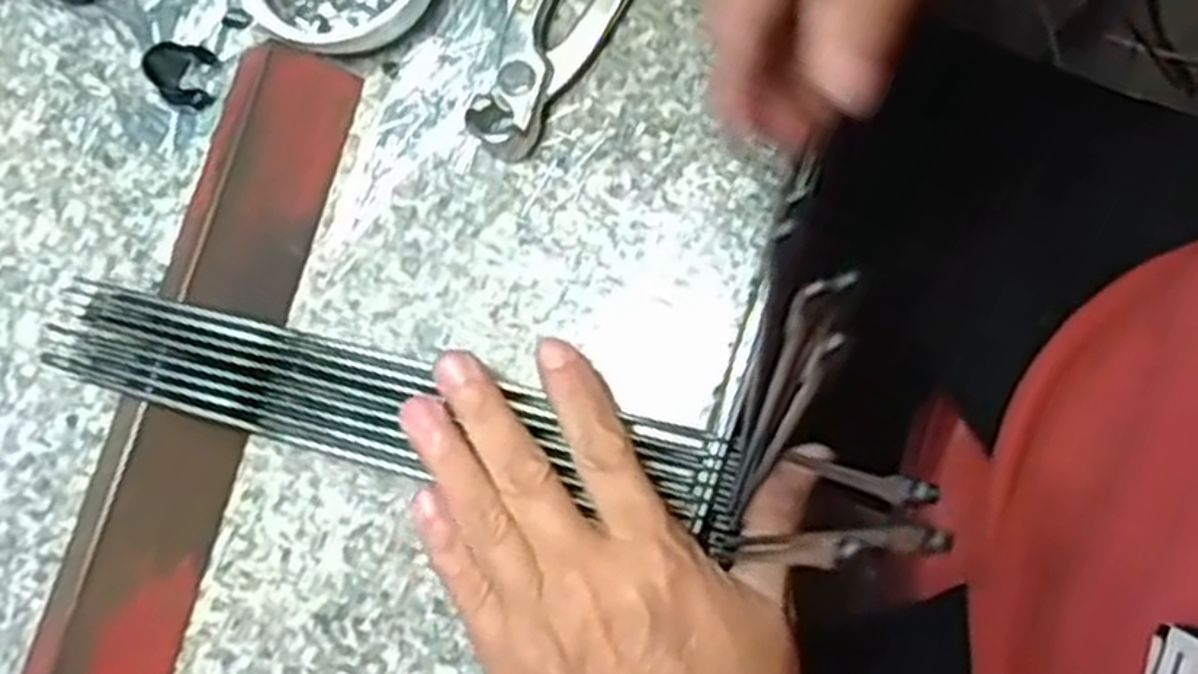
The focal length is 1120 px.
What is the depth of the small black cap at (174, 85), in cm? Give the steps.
Edges: (139, 64), (220, 64)
Actual size ≈ 2.9 cm
Size in pixels = 220 - 139 = 81 px
Depth = focal length × actual size / size in pixels = 1120 × 2.9 / 81 = 40.1 cm
